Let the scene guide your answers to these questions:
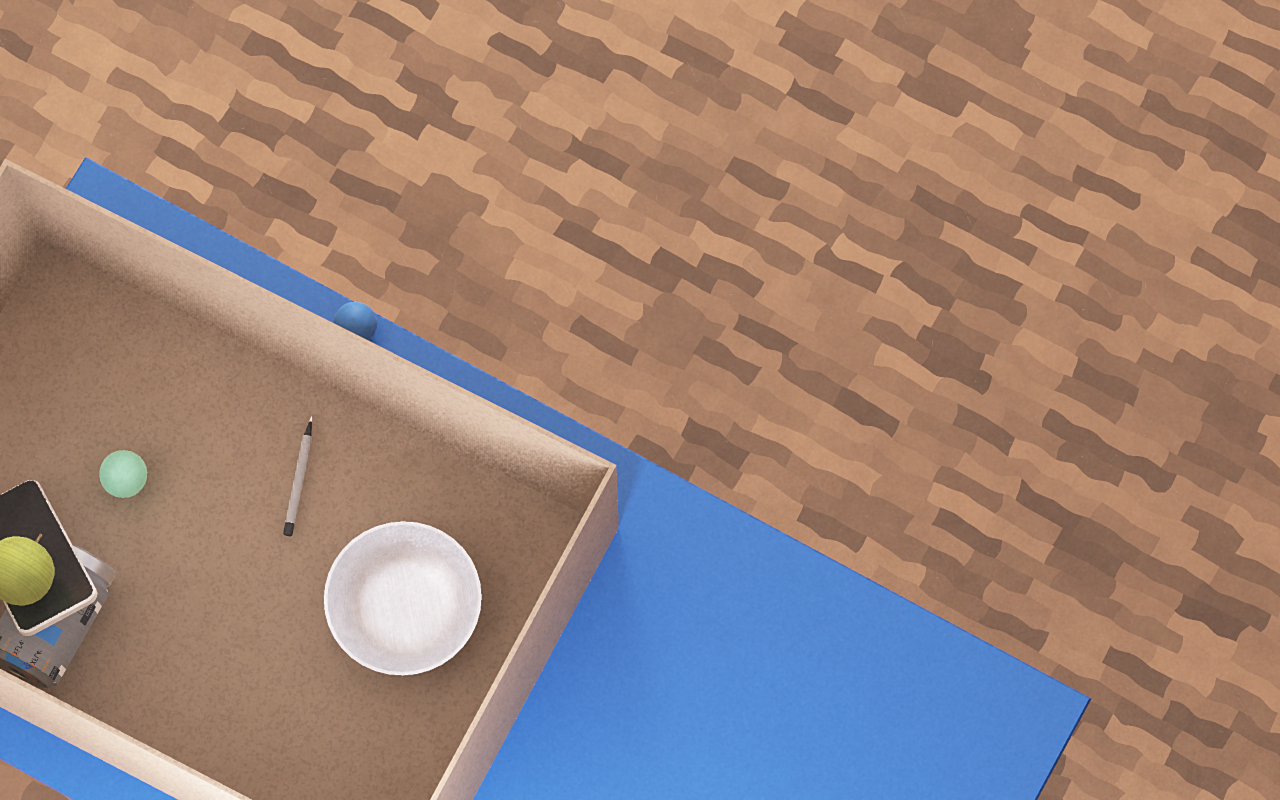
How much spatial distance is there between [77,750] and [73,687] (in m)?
0.057

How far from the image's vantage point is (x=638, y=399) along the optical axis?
473.0cm

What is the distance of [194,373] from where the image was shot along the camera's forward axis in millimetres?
3843

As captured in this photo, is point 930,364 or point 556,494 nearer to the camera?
point 556,494

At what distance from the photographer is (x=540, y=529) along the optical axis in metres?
3.802

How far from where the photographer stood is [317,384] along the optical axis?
384.0 centimetres

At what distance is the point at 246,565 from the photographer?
12.449 ft

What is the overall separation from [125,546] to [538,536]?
37.2cm

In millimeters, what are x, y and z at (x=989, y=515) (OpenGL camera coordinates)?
(389, -128, -4692)

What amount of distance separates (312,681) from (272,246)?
43.60 inches

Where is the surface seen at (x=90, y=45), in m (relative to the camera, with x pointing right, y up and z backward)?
(-0.631, 0.407, -4.847)

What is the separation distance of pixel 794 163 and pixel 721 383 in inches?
10.78

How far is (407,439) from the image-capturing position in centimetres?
382.6

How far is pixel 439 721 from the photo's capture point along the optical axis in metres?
3.755

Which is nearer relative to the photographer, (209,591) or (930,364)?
(209,591)

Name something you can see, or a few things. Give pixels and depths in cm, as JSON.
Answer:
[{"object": "bowl", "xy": [402, 598], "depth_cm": 378.1}, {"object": "phone", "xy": [69, 571], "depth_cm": 370.0}]

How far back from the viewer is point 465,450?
380.5 cm

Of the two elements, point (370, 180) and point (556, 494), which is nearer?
point (556, 494)
